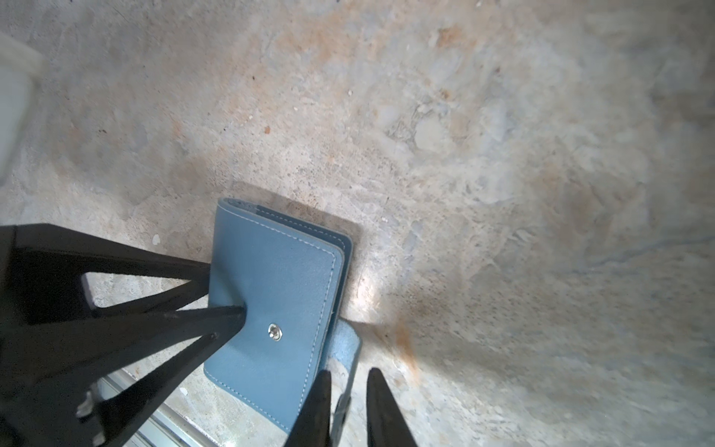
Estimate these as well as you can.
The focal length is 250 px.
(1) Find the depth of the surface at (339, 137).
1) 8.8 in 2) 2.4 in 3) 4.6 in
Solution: 3
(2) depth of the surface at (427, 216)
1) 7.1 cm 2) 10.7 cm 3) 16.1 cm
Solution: 2
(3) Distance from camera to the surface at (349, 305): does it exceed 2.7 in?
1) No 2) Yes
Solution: 2
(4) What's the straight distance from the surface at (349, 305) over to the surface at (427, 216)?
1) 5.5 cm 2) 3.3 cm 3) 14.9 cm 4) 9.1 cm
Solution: 1
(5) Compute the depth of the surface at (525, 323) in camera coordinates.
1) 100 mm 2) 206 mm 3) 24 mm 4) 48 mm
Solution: 1
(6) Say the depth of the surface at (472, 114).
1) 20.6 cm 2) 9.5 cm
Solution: 2
